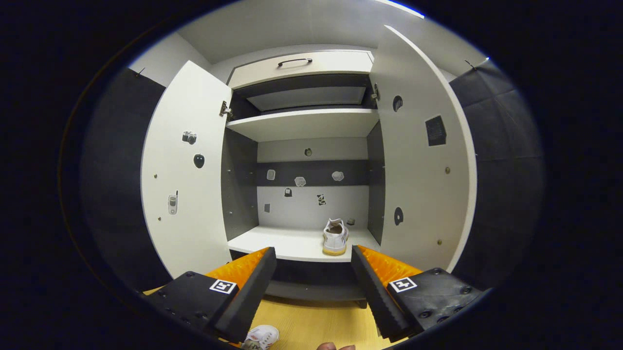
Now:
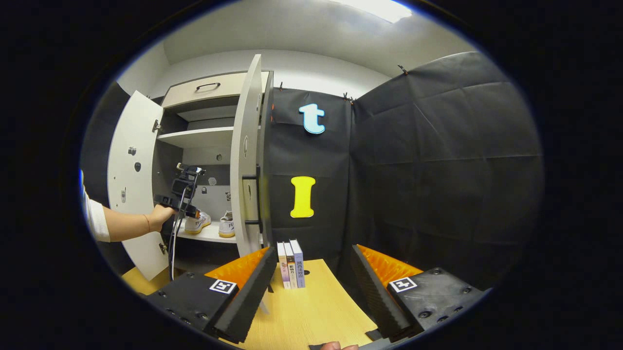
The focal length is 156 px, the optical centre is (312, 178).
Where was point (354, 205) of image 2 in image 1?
hidden
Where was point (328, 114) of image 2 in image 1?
hidden
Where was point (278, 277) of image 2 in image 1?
hidden
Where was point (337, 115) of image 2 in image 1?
hidden
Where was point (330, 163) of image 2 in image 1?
hidden
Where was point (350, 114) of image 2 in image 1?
hidden
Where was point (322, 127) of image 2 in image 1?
hidden
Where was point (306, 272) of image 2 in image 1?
hidden
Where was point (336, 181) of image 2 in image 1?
hidden
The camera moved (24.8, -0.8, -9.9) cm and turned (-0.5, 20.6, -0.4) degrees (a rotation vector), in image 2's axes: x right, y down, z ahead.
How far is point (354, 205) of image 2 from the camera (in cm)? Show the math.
Same point in image 1: hidden, so can't triangulate
Estimated depth ≈ 110.8 cm
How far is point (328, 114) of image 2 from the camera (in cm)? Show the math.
Same point in image 1: hidden, so can't triangulate
Estimated depth ≈ 113.0 cm
